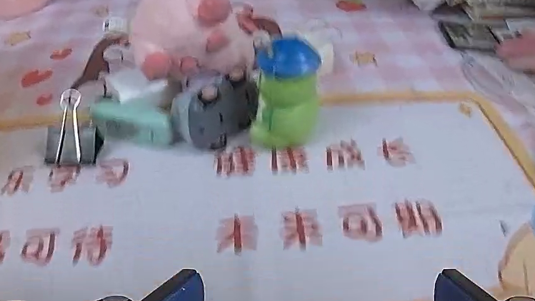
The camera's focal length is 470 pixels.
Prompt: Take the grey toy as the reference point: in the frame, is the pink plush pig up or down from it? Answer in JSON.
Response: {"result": "up"}

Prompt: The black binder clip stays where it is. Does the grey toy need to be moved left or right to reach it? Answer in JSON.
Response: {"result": "left"}

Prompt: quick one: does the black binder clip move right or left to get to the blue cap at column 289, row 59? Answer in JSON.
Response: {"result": "right"}

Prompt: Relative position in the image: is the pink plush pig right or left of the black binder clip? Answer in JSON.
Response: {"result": "right"}

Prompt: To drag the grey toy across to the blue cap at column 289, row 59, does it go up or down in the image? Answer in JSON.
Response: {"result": "up"}

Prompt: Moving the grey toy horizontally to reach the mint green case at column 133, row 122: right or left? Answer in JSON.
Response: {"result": "left"}

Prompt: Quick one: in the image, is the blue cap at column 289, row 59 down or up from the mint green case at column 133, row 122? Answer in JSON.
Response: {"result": "up"}

